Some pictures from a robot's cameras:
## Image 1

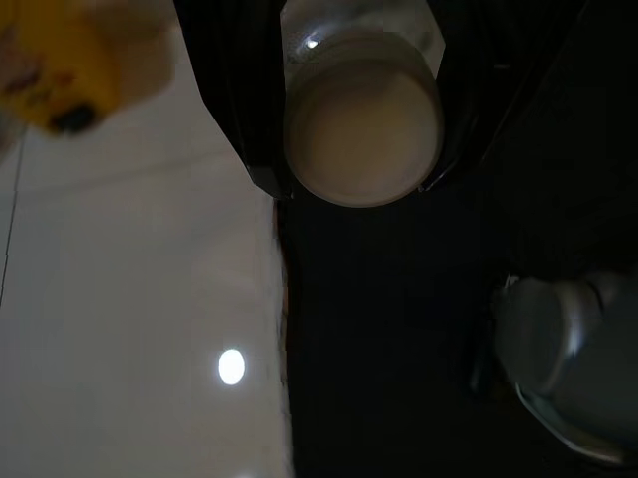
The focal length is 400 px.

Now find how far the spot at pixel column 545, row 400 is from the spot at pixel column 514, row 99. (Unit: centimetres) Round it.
26
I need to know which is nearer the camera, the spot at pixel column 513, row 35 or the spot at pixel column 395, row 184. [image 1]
spot at pixel column 513, row 35
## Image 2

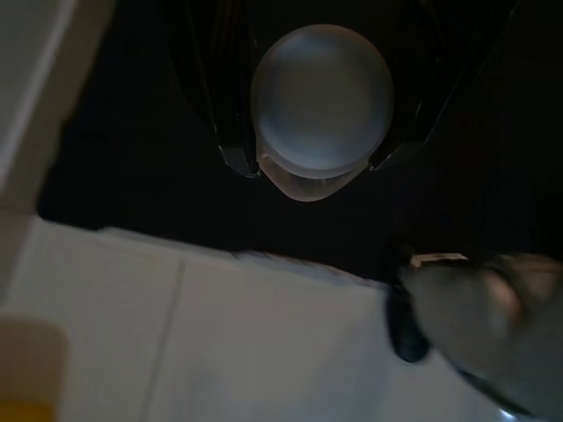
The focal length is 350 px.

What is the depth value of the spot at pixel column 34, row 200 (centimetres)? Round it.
62
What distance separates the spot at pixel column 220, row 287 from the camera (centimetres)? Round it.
60
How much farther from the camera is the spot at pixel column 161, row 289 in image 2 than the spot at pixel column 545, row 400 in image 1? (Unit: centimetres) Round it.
34
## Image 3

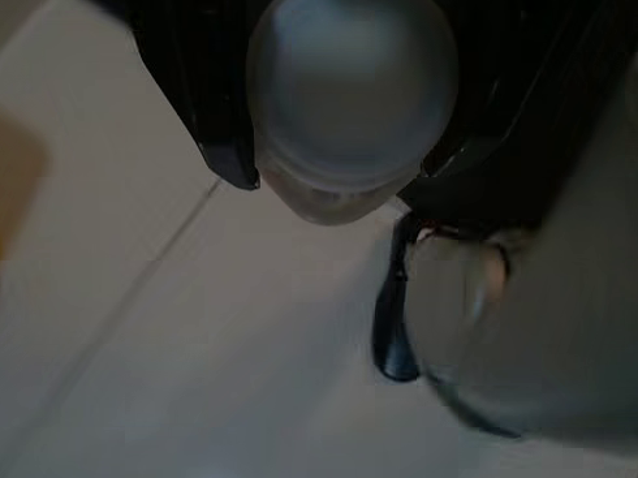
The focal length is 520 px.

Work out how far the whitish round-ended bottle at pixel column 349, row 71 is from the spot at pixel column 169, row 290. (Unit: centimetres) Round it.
54
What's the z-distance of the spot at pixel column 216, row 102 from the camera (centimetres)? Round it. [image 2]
7
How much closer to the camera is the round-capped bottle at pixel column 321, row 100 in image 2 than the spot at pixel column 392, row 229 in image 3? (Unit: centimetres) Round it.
49
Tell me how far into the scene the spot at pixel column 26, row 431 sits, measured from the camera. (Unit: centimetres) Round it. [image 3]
56
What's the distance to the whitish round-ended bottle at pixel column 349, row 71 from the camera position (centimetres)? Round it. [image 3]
8
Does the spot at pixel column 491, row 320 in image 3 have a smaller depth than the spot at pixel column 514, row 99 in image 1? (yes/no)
No
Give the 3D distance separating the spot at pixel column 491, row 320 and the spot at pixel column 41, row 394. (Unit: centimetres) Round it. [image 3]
54
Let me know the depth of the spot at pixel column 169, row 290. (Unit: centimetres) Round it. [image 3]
58
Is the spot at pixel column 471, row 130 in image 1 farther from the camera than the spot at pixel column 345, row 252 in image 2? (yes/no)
No
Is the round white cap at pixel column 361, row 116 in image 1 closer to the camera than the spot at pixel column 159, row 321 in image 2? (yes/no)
Yes
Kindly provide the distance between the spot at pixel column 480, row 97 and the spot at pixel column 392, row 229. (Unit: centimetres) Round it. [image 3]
49
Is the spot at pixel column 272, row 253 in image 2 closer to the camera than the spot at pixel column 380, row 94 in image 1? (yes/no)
No
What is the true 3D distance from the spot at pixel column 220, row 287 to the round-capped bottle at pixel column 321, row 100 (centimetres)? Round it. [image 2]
55
